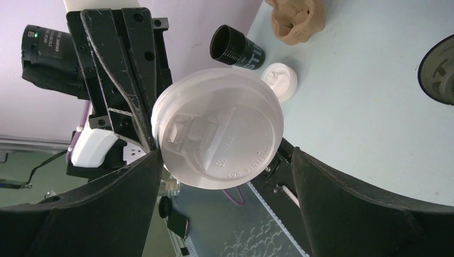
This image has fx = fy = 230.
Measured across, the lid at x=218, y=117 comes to 3.0 inches.
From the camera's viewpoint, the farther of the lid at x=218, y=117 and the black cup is the black cup.
